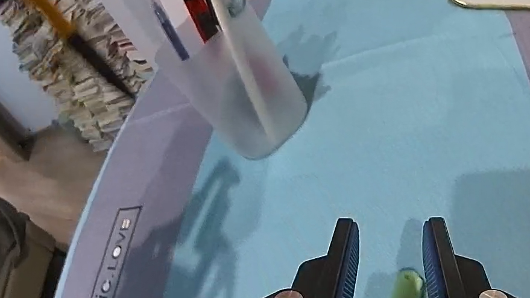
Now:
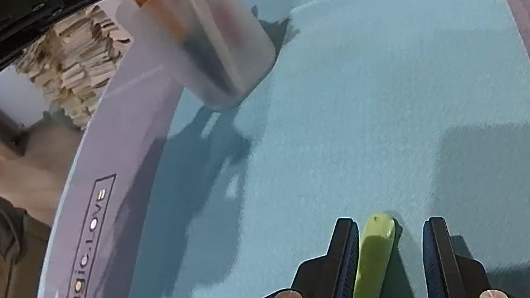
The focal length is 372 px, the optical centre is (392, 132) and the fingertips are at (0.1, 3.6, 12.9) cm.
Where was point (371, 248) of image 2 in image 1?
[400, 297]
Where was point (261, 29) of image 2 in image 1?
[293, 81]
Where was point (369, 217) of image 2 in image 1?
[398, 271]
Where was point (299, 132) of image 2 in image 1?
[329, 187]
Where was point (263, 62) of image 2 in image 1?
[296, 116]
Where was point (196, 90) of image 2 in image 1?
[227, 135]
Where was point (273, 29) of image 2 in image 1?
[304, 82]
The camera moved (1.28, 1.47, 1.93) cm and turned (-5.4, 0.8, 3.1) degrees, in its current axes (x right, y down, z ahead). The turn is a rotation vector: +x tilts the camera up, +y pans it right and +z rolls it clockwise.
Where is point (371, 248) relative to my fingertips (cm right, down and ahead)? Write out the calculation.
Match in image 1: (400, 297)
Lens distortion: noticeable, but triangulation still works here
With the camera's turn undone = (400, 297) rotated by (5.4, -0.8, -3.1) degrees = (402, 256)
Shift in x = 402 − 371 = 31 px
Pixels from centre = 402 − 392 = 10 px
Depth = (focal length × move right − pixels from centre × move ahead) / shift = (372 × 1.28 − 10 × 1.93) / 31 = (476.16 − 19.3) / 31 = 456.86 / 31 = 14.7 cm
Right of the camera = (x − centre x) × depth / focal length = (371 − 392) × 14.7 / 372 = -0.8 cm
Down from the camera = (y − centre y) × depth / focal length = (248 − 132) × 14.7 / 372 = 4.6 cm
Offset = (right, down, depth) − fingertips = (-0.8, 4.6, 14.7) − (0.1, 3.6, 12.9) = (-0.9, 1.0, 1.8) cm
If I closed now, would that point be between the fingertips? maybe
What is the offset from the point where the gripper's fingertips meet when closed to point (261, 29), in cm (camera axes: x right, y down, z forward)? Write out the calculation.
Match in image 1: (293, 81)
Lens distortion: too large to triangulate
Estimated depth ≈ 23.3 cm
Right of the camera ≈ -8.9 cm
Down from the camera ≈ -7.0 cm
Offset = (right, down, depth) − fingertips = (-8.9, -7.0, 23.3) − (0.1, 3.6, 12.9) = (-9.0, -10.6, 10.4) cm
If I closed now, would that point be between the fingertips? no
